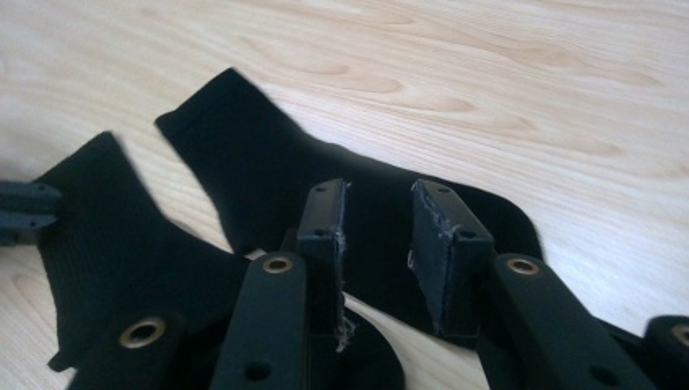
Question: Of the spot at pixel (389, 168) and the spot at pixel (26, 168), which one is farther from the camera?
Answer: spot at pixel (26, 168)

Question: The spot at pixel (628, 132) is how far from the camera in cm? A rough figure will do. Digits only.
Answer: 20

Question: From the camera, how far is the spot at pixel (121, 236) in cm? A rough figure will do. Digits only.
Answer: 22

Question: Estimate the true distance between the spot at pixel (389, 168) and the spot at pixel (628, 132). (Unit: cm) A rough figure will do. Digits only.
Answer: 14

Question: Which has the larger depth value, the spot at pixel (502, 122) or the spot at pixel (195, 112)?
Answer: spot at pixel (195, 112)

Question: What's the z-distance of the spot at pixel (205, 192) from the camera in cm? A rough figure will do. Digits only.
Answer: 23

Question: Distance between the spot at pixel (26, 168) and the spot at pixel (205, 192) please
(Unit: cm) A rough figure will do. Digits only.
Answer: 15

